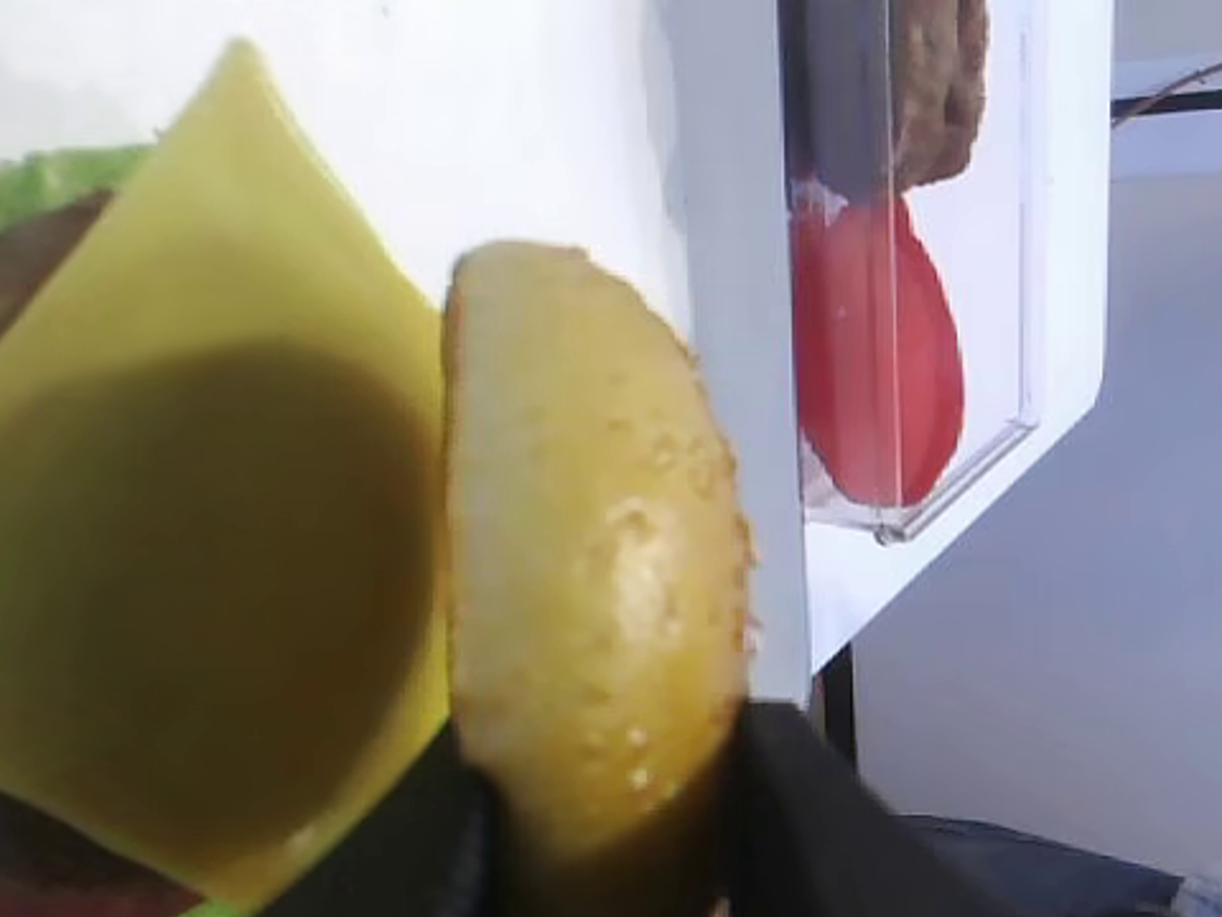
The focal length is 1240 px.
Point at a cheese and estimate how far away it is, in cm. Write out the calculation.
Pixel: (138, 592)
Edges: (15, 792), (412, 288)
Apparent span = sqrt((412 - 15)^2 + (792 - 288)^2) = 642 px
Actual span ≈ 8.0 cm
Depth = focal length * actual span / apparent span = 1240 * 8.0 / 642 = 15.5 cm
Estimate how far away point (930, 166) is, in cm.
31.9
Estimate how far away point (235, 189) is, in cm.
14.4
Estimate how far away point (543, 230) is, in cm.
26.9
